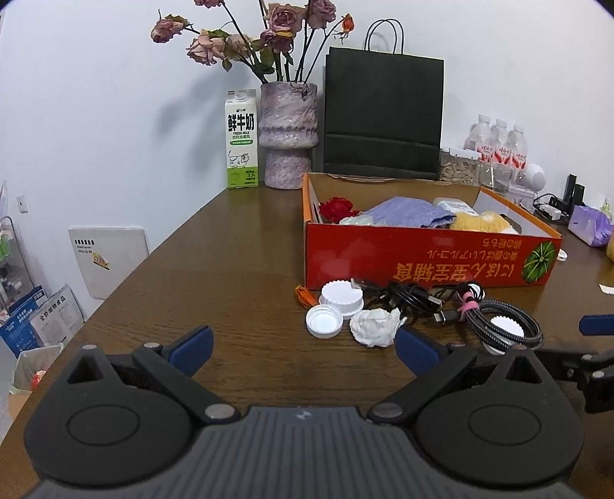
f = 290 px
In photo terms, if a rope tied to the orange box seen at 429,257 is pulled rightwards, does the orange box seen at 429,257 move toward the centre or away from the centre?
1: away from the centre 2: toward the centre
1
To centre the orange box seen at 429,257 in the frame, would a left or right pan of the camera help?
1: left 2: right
2
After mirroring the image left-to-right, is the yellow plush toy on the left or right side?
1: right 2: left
2
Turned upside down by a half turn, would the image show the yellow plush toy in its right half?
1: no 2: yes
1
